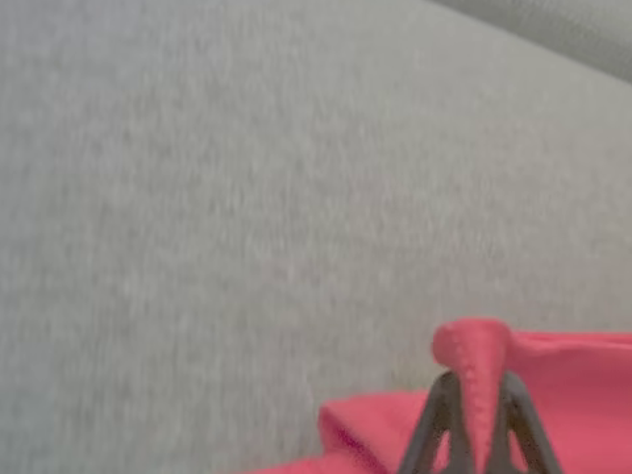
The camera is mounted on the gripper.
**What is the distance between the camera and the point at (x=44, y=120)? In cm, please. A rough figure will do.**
18 cm.

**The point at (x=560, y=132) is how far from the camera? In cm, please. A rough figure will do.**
28 cm.

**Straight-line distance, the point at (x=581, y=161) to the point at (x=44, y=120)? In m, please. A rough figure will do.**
0.20 m.

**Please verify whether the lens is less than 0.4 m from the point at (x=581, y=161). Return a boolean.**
True

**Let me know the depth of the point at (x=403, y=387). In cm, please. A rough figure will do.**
16 cm.

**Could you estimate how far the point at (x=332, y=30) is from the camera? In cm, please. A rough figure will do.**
27 cm.

